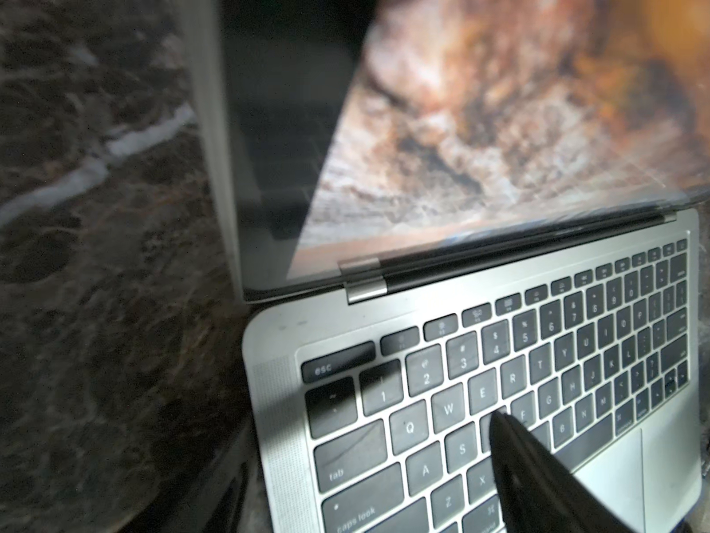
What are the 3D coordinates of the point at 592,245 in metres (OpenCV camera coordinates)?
(0.134, -0.011, 0.159)

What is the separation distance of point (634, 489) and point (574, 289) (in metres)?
0.141

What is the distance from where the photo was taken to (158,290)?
89 millimetres

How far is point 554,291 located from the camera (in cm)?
14.8

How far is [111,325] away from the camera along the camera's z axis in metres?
0.086

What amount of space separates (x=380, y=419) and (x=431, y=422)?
0.93 inches

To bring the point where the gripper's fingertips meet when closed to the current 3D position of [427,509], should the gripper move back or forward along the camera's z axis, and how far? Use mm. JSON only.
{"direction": "forward", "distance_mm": 23}

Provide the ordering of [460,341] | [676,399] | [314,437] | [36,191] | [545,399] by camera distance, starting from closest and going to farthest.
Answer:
1. [36,191]
2. [314,437]
3. [460,341]
4. [545,399]
5. [676,399]

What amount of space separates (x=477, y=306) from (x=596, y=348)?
0.305 feet

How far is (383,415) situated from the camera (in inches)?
4.39

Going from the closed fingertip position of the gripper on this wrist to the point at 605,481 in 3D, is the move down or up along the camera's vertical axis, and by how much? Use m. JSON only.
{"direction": "down", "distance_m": 0.071}

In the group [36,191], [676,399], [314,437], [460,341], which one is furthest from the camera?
[676,399]

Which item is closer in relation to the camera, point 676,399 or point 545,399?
point 545,399

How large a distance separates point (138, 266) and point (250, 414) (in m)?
0.053

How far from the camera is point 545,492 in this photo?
0.066 meters

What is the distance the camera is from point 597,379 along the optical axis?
0.162 metres

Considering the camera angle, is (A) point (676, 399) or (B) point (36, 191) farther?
(A) point (676, 399)

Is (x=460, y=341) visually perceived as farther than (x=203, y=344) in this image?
Yes

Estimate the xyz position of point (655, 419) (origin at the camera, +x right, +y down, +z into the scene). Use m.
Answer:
(0.202, 0.096, 0.189)

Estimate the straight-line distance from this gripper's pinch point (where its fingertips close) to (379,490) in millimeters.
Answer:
33

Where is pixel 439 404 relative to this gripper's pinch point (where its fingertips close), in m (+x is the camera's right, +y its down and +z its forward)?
(0.028, 0.005, 0.025)

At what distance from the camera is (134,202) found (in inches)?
3.38

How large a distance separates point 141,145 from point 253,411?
0.262 feet

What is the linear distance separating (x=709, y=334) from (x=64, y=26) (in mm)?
427

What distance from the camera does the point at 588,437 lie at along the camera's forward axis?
16.1cm

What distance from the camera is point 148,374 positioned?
9.0 centimetres

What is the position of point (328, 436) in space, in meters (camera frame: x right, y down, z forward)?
(-0.009, 0.054, 0.104)
